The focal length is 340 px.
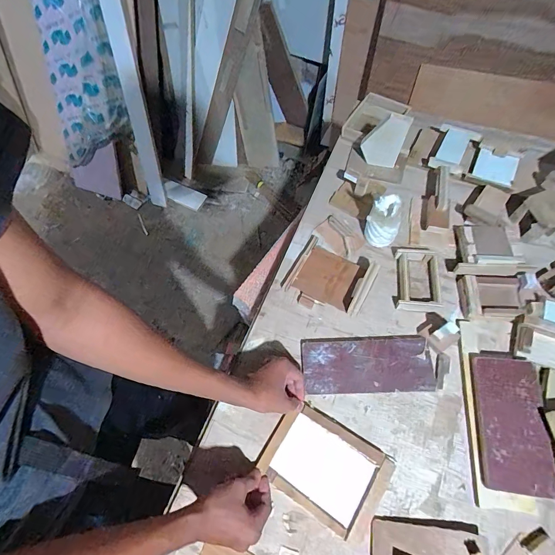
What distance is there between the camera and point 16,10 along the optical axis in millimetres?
1519

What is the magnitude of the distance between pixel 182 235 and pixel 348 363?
4.330ft

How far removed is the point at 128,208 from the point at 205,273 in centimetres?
62.2

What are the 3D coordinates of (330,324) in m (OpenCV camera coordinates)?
(0.101, 0.090, 0.646)

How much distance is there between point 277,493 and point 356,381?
218 mm

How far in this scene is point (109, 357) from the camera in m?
0.380

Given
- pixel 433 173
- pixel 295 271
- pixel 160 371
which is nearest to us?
pixel 160 371

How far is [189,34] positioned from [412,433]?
182.3cm

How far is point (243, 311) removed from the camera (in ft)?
2.549

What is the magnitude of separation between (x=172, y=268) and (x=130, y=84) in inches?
32.49

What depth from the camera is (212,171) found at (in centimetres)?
185.8

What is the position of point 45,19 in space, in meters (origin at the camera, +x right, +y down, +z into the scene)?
(-1.018, -1.133, 1.472)

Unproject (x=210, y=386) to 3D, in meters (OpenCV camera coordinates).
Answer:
(-0.091, 0.149, 0.457)

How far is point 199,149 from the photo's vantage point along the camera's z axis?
1855 millimetres

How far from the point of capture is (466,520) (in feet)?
1.645

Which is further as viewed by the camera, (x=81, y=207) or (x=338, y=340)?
(x=81, y=207)

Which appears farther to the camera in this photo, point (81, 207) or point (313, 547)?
point (81, 207)

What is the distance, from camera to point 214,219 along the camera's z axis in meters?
1.697

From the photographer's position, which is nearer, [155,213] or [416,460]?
[416,460]

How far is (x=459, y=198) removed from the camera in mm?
744

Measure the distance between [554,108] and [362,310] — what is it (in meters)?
1.045

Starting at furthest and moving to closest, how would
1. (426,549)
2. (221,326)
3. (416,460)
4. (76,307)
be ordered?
(221,326), (416,460), (426,549), (76,307)

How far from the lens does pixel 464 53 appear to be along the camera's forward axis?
44.50 inches
